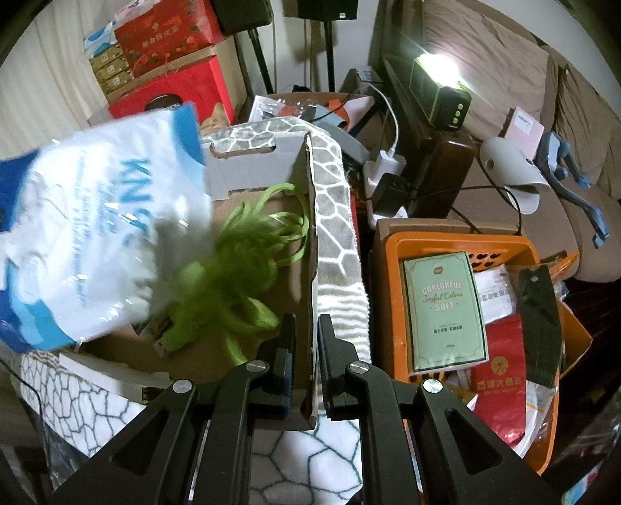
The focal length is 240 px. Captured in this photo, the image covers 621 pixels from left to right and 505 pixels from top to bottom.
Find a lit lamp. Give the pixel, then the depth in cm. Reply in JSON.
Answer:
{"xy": [440, 93], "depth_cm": 25.7}

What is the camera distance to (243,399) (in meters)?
0.061

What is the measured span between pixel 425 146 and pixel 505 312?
0.275 metres

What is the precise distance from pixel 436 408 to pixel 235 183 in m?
0.216

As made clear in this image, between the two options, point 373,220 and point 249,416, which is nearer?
point 249,416

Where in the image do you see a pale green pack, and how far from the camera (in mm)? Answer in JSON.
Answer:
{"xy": [444, 307], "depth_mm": 213}

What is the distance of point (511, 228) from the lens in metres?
0.265

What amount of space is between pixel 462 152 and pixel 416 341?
11.20 inches

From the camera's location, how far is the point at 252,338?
0.147 metres

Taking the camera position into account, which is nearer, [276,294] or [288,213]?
[276,294]

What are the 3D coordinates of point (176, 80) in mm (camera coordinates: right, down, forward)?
(-325, -427, 405)

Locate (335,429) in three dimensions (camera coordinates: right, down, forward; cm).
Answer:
(1.6, 11.0, 11.9)

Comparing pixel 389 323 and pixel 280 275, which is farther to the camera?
pixel 389 323

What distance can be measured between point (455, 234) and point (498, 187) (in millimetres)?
361

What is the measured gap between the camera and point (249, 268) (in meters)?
0.163

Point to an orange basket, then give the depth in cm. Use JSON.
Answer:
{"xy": [393, 272], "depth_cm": 24.4}

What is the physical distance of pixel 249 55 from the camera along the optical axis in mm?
672

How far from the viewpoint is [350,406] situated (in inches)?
2.56

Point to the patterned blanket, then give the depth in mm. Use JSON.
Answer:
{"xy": [335, 218], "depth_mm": 210}

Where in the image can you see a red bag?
[502, 393]

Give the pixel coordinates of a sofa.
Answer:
(506, 50)

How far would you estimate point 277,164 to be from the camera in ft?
0.628

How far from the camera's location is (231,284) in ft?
0.523
